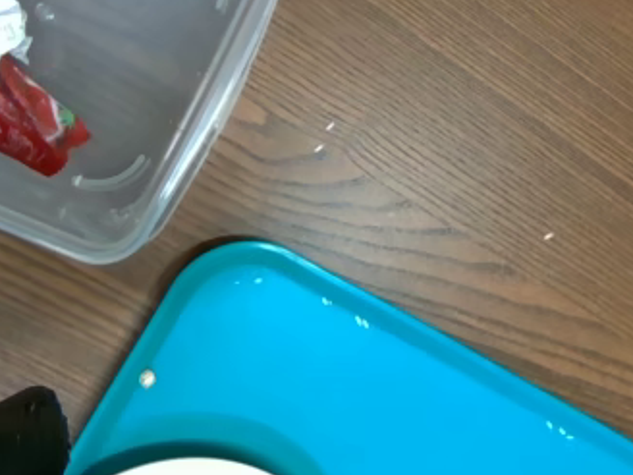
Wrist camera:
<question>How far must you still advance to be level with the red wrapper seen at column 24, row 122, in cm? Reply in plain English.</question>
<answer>The approach depth from the fingertips to the red wrapper seen at column 24, row 122 is about 21.2cm.</answer>
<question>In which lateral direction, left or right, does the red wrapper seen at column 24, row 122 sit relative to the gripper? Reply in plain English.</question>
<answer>Horizontally, the red wrapper seen at column 24, row 122 is offset from the gripper to the left.</answer>
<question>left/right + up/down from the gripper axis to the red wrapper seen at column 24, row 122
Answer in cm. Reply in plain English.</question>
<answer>The alignment correction needed for the red wrapper seen at column 24, row 122 in the end effector's frame is 16.4cm left and 2.5cm down.</answer>
